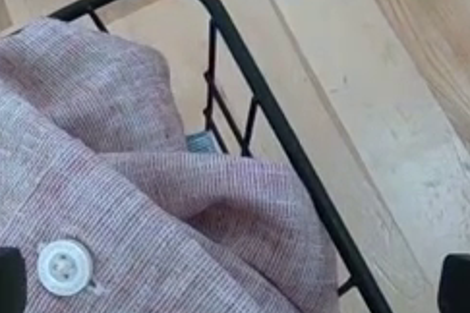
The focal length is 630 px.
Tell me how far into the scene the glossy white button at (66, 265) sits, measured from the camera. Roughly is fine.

The glossy white button at (66, 265) sits about 15 centimetres away.

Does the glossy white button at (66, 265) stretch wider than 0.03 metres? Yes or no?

No.

